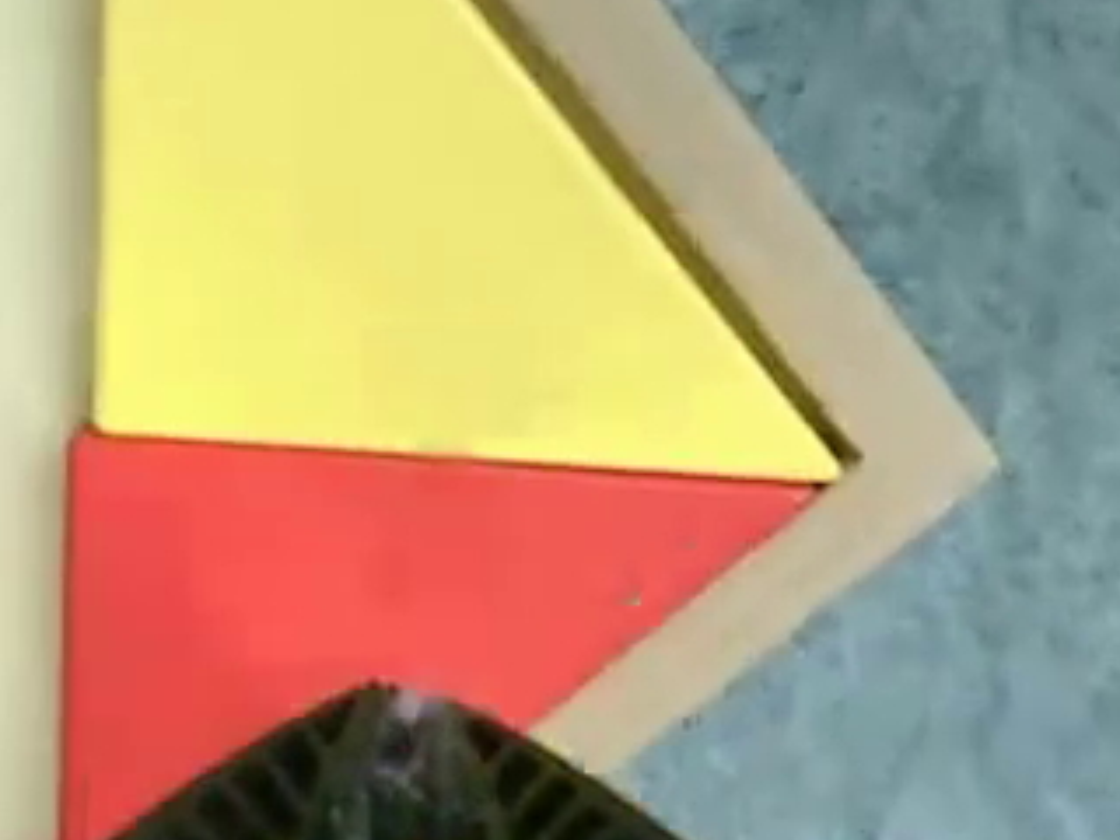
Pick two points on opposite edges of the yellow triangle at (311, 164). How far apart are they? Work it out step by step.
Real span ≈ 4.2 cm
Opposite edges: (99, 333), (485, 26)
Span in the image = √((485 − 99)² + (333 − 26)²) = 493 px
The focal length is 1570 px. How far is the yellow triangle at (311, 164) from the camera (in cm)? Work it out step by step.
Distance from the camera = focal length × real span / span in the image = 1570 × 4.2 / 493 = 13.4 cm
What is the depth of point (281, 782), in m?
0.11
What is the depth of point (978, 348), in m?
0.15
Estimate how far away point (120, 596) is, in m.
0.14
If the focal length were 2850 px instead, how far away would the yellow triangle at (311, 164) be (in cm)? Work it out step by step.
Distance from the camera = focal length × real span / span in the image = 2850 × 4.2 / 493 = 24.3 cm
